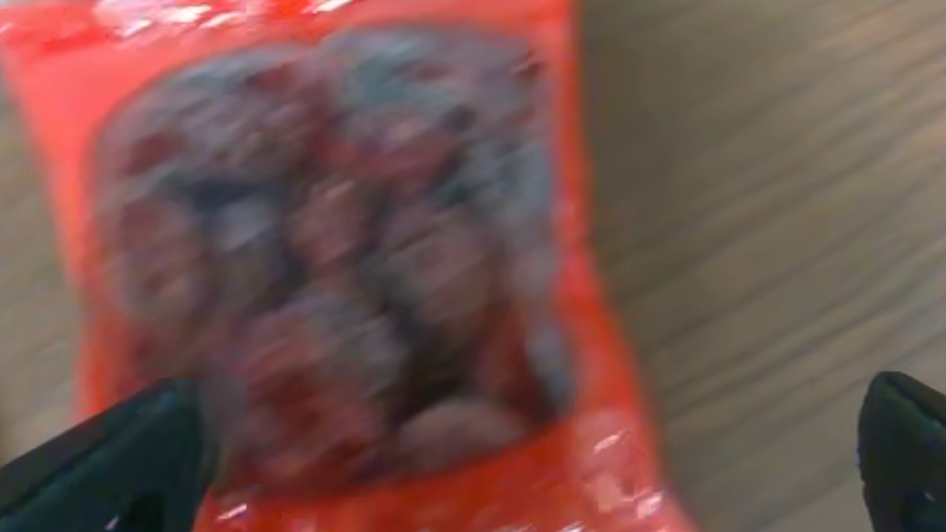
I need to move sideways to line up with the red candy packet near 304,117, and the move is 3.8 cm left.
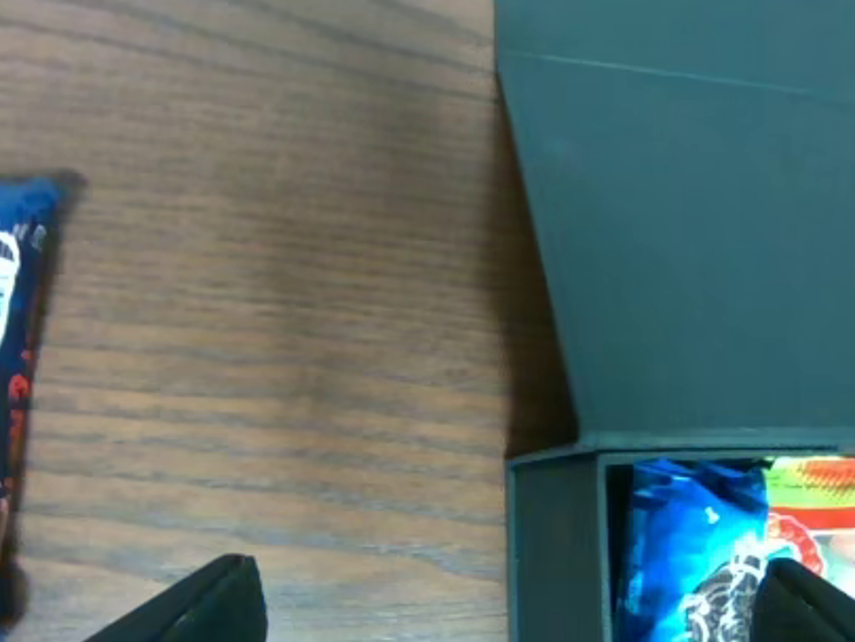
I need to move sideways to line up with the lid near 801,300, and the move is 9.7 cm right.
